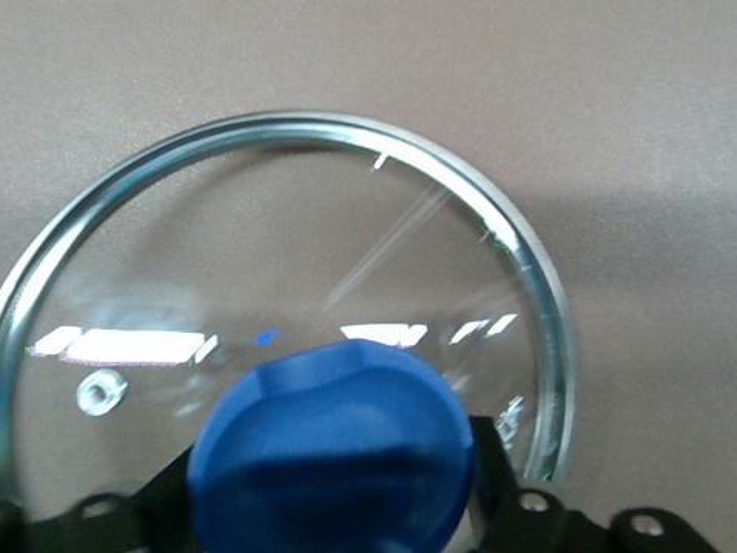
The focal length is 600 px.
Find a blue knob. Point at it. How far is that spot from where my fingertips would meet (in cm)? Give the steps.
Where the fingertips would meet: pixel (352, 466), depth ≈ 16.4 cm
Blue knob: pixel (332, 461), depth ≈ 12.7 cm
Forward = object depth − fingertip depth = 12.7 − 16.4 = -3.7 cm
Right of the fingertips ≈ -0.2 cm
Down from the fingertips ≈ -1.5 cm
Distance = √(forward² + right² + down²) = √((-3.7)² + (-0.2)² + (-1.5)²) = 4.0 cm
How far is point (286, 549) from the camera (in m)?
0.122
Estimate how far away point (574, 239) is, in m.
0.195
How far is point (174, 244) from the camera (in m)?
0.188
